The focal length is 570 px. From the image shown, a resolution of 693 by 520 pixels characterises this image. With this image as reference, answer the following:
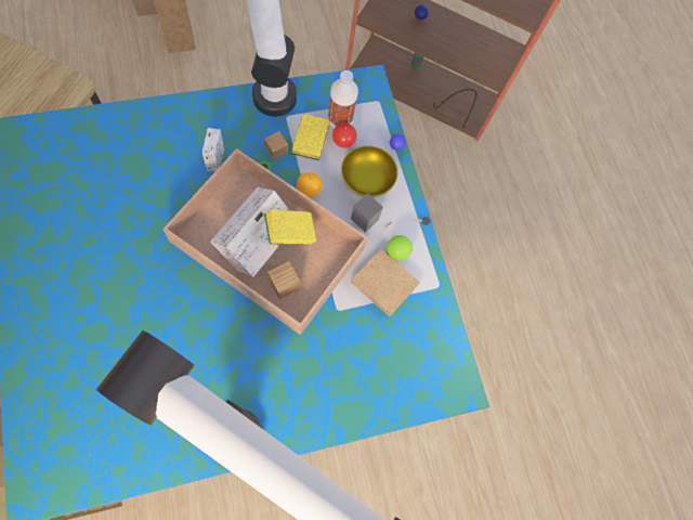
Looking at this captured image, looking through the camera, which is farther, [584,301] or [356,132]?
[584,301]

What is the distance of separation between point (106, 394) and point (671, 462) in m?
2.135

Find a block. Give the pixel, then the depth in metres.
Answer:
[276, 145], 1.396 metres

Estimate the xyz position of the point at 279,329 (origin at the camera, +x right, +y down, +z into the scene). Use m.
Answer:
(-0.151, 0.159, 1.284)

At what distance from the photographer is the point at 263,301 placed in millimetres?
1233

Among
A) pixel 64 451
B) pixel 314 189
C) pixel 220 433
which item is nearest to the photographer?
pixel 220 433

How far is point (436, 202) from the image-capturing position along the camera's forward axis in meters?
2.353

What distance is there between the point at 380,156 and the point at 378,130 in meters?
0.096

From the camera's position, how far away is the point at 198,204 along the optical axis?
1.331 metres

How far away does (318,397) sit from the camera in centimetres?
124.2

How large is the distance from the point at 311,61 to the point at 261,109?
1191 millimetres

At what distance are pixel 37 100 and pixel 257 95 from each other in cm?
85.7

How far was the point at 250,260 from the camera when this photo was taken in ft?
4.125

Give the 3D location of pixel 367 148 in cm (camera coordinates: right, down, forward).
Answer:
(5.3, -28.0, 142.4)

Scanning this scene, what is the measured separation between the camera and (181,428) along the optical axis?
675mm

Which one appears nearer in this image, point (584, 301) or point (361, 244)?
point (361, 244)

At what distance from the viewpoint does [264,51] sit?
127.6cm

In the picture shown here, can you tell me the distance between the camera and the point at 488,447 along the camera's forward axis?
2.034 meters

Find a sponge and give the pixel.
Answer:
[311, 137]

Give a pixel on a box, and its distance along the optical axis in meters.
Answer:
(213, 150), 1.324 meters
